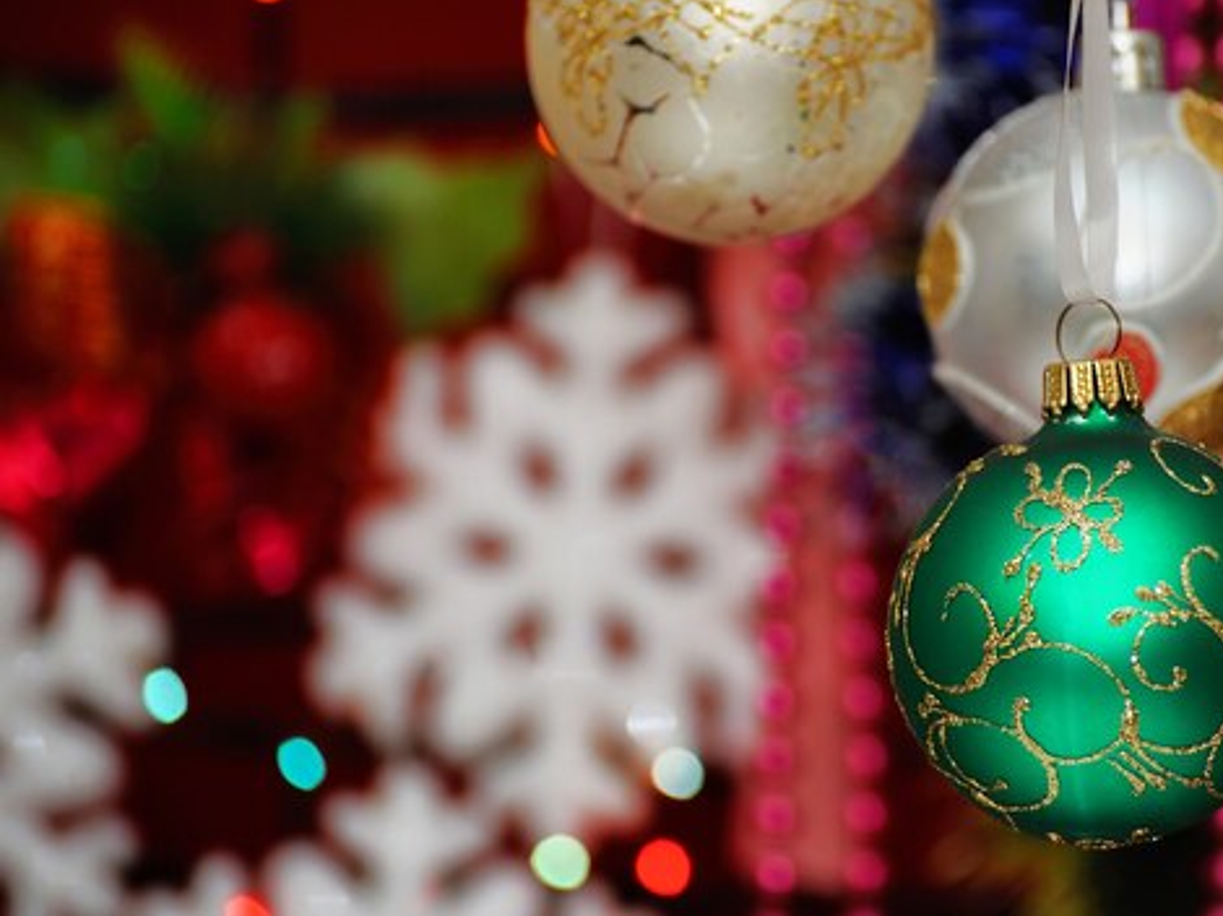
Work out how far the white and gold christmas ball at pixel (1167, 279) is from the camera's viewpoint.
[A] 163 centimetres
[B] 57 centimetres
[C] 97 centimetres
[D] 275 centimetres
B
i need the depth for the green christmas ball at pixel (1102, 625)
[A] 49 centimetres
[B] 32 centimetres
A
